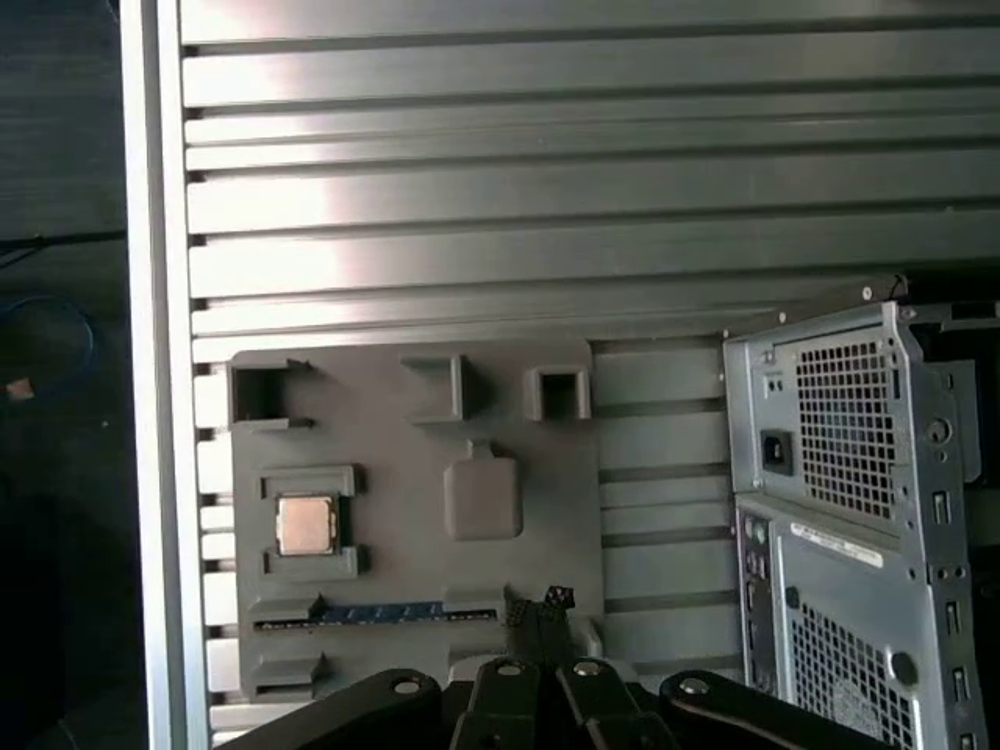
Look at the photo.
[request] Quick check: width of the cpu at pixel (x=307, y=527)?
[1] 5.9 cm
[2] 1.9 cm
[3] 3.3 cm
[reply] 3
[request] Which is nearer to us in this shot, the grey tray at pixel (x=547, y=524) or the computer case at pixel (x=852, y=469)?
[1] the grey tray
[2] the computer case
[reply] 2
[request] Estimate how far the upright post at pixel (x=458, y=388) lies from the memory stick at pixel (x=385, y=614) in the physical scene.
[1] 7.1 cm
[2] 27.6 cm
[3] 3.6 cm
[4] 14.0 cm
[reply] 4
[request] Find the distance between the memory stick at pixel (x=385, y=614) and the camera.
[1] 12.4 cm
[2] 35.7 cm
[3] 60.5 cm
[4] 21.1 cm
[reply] 2
